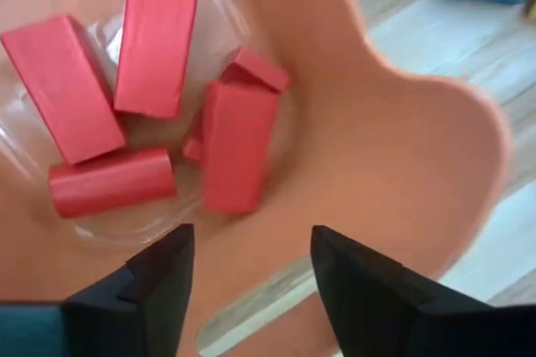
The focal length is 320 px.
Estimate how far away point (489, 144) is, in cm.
9.3
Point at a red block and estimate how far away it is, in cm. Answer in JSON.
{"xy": [48, 49], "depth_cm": 13.1}
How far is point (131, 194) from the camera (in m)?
0.15
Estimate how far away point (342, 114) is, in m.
0.15
